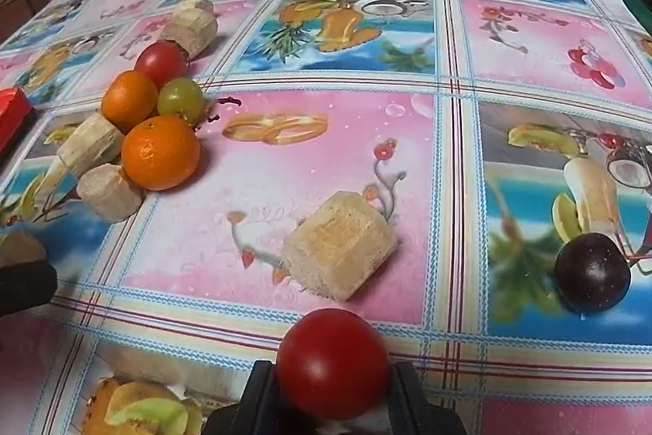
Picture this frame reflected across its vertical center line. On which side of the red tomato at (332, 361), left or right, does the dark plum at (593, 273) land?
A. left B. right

A.

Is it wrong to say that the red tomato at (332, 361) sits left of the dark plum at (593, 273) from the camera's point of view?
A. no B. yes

A.

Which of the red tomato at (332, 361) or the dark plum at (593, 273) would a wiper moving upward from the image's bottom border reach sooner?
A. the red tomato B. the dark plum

A.

